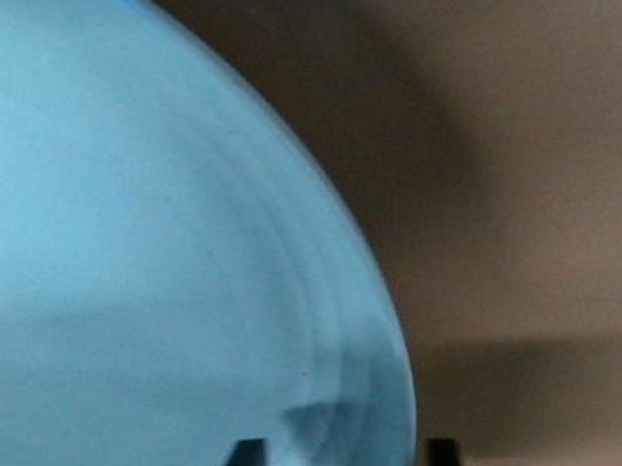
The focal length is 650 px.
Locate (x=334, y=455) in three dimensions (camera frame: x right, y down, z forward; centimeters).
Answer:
(0.6, 5.3, 15.5)

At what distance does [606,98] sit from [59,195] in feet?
0.37

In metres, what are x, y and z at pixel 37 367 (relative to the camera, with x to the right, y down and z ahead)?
(-0.069, 0.034, 0.174)

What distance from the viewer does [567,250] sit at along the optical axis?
0.13 metres

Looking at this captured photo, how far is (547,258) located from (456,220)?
21 mm

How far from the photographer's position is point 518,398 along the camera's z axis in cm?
15.5

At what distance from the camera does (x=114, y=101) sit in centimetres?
13.0

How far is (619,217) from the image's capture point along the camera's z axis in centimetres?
12.6

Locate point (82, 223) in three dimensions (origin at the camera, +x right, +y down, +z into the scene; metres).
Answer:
(-0.049, -0.002, 0.148)

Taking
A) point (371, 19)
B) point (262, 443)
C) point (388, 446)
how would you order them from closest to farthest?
point (371, 19), point (388, 446), point (262, 443)

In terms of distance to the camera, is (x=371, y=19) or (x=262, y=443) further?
(x=262, y=443)

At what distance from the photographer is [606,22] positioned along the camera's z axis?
0.11 m

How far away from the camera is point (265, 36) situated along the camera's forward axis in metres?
0.13

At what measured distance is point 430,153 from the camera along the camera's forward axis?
130 mm

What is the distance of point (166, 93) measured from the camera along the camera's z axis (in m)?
0.12

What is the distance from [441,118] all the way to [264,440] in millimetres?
91

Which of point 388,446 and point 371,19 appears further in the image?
point 388,446

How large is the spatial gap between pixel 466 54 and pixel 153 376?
0.351ft

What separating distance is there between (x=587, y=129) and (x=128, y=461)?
0.14 m

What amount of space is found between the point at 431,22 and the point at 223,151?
1.82 inches

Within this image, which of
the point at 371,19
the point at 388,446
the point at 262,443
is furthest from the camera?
the point at 262,443

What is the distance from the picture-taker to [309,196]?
0.414ft

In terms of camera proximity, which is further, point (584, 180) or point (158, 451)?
point (158, 451)
